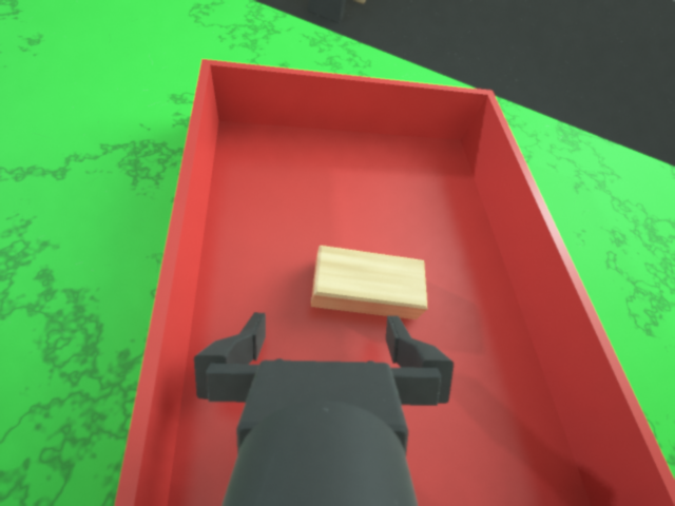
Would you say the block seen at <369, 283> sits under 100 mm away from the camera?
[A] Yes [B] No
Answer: [B] No
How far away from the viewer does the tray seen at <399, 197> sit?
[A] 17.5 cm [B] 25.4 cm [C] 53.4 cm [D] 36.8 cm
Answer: [B] 25.4 cm
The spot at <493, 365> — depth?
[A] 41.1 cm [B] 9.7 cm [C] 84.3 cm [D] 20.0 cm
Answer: [D] 20.0 cm
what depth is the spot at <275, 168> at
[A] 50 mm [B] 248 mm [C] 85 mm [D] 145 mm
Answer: [B] 248 mm
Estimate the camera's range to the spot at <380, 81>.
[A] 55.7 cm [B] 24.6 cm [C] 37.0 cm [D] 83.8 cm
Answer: [B] 24.6 cm
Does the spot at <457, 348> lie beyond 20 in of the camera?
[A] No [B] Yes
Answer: [A] No
